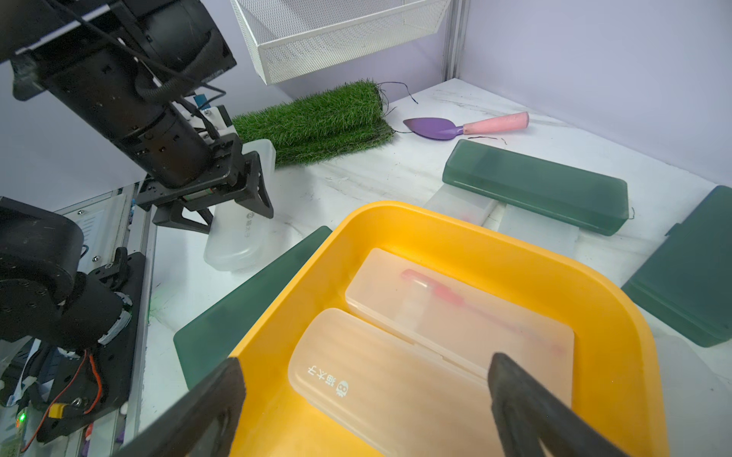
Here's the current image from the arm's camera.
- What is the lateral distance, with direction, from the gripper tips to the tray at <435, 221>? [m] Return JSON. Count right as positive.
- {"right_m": 0.073}
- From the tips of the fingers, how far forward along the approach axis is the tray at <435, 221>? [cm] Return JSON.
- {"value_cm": 17.0}
